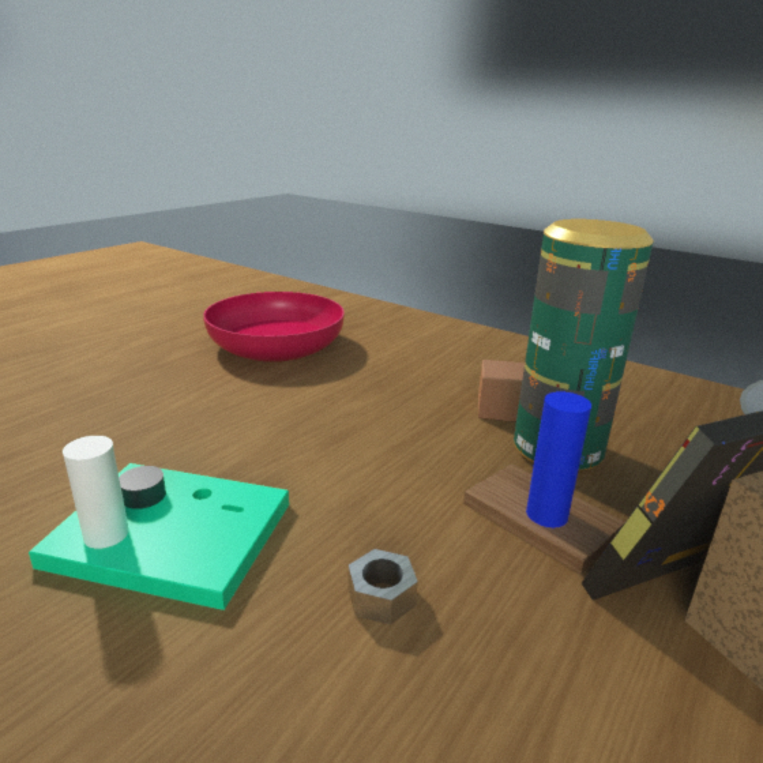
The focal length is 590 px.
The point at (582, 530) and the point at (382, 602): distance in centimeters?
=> ~10.7 cm.
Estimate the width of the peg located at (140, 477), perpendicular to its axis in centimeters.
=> ~2.1 cm.
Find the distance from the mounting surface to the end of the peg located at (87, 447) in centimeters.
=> ~4.5 cm.
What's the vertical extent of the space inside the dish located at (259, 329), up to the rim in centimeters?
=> ~2.3 cm.
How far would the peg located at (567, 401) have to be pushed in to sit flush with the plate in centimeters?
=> ~6.2 cm.
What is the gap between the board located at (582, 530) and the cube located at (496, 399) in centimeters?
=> ~6.3 cm.
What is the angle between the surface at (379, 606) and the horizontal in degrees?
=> ~90°.
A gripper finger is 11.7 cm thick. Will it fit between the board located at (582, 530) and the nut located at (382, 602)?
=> No.
